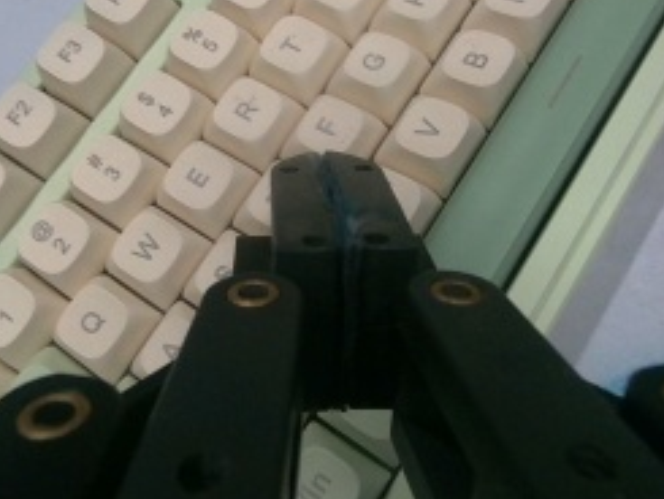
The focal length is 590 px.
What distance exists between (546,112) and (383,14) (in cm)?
4.3

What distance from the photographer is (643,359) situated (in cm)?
12.9

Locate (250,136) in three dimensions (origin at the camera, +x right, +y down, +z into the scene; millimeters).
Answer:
(-18, -25, 128)

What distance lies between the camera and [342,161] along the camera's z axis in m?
0.113

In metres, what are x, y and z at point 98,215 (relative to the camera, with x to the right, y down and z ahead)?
(-0.053, -0.008, 0.130)

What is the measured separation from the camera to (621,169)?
0.123 metres

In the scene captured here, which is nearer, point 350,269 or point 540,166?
point 350,269

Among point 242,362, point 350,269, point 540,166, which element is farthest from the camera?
point 540,166

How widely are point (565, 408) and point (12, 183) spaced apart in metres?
0.124

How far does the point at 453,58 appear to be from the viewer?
0.127 meters

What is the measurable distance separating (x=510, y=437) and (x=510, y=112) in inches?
3.36

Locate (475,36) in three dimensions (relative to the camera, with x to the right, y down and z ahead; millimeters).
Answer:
(31, -46, 128)

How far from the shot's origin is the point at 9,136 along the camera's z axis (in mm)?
130

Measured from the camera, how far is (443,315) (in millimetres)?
74

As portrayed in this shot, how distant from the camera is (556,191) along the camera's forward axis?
12.1cm

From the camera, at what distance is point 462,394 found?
63 mm

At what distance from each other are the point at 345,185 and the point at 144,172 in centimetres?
5.3

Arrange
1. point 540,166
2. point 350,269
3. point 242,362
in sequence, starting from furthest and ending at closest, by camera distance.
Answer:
point 540,166 → point 350,269 → point 242,362

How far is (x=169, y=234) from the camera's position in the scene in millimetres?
123

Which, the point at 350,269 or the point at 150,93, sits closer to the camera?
the point at 350,269

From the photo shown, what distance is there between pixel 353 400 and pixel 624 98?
8.8 cm

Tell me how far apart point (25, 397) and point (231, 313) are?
25mm

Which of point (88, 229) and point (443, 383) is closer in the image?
point (443, 383)
